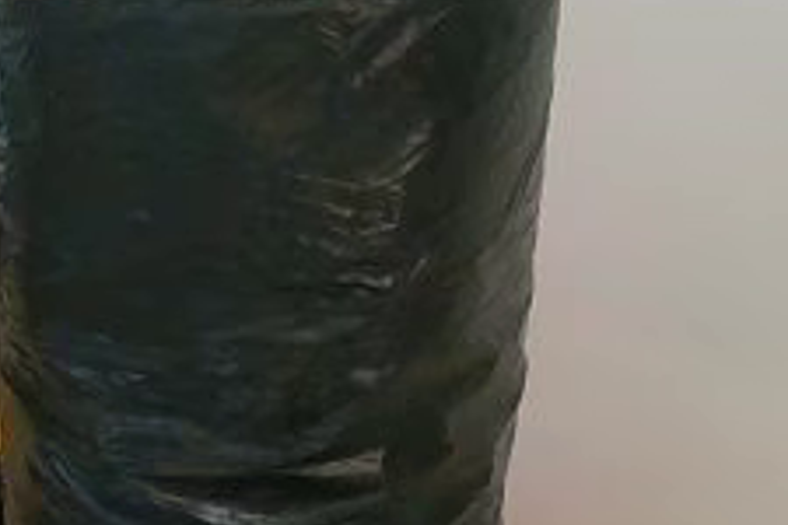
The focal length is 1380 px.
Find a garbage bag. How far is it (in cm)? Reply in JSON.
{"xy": [264, 148], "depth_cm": 9.7}
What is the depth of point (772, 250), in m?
0.350
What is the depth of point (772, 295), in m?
0.354
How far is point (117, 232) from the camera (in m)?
0.104
